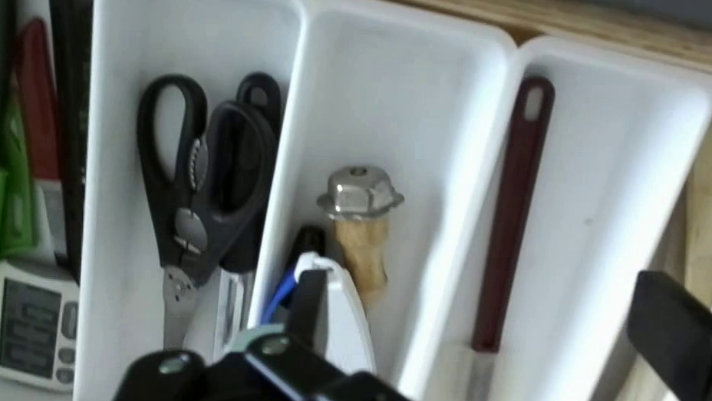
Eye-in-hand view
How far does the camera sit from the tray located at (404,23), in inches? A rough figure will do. Approximately 10 inches.
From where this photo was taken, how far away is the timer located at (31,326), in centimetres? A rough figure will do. About 35 centimetres from the camera.
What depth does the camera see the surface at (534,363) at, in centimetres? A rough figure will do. 35 centimetres or so.
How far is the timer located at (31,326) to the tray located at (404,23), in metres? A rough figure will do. That's roughly 0.29 metres.
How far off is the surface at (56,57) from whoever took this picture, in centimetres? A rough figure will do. That's 30 centimetres.
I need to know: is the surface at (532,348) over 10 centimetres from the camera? yes
